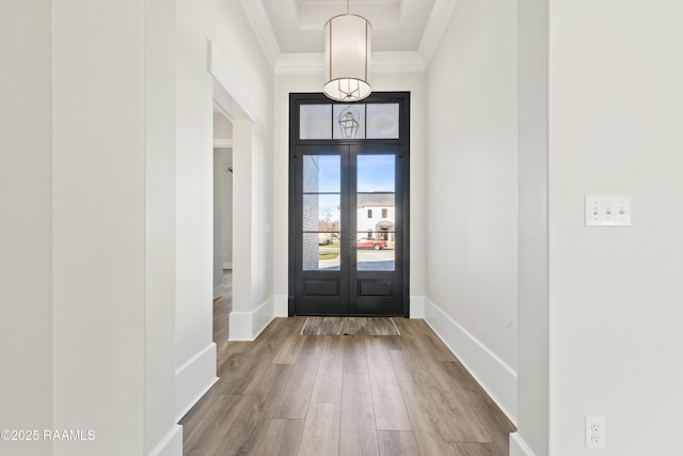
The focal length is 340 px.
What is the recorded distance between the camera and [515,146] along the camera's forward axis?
1.92 m

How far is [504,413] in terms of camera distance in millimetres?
1955

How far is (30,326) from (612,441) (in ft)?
7.09

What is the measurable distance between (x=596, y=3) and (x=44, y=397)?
8.08 ft

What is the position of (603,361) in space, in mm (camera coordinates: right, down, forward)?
(958, 488, 1239)

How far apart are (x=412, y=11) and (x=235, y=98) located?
206cm

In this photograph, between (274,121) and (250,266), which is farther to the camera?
(274,121)

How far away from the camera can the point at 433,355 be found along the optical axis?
2.94 meters

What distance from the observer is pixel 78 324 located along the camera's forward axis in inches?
49.1

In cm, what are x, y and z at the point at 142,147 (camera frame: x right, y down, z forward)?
(-76, -31, 129)

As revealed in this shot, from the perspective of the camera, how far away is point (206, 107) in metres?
2.35

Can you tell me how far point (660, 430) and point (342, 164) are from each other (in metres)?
3.66

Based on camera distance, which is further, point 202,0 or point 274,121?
point 274,121

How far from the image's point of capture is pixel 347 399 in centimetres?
212

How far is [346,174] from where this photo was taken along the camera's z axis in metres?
4.34

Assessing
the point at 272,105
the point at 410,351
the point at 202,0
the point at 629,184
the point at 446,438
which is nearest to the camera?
the point at 629,184

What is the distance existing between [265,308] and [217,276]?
1924mm

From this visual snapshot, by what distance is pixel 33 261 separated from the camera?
124 cm

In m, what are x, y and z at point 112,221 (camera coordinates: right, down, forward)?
(-0.86, -0.02, 1.28)

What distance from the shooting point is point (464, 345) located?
8.86 ft

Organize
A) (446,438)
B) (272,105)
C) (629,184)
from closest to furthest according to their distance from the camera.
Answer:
(629,184) → (446,438) → (272,105)

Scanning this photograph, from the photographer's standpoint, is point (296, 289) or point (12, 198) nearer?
point (12, 198)

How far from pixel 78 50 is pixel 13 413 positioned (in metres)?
1.35
